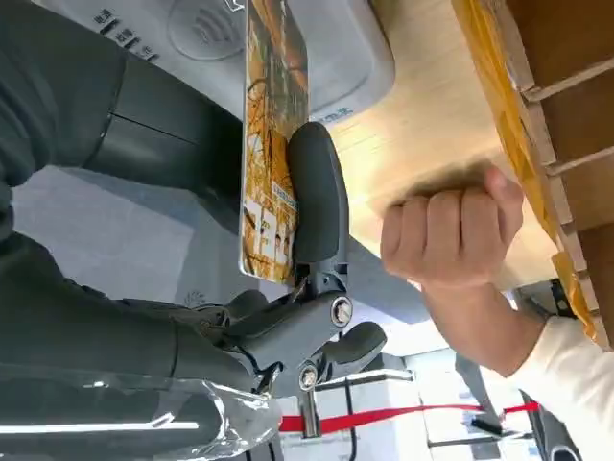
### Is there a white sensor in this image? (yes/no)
Yes

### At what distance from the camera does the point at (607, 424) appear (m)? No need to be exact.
Approximately 0.51 metres

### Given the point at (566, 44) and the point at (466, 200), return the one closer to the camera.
The point at (566, 44)

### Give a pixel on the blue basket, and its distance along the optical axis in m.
Blue basket not found

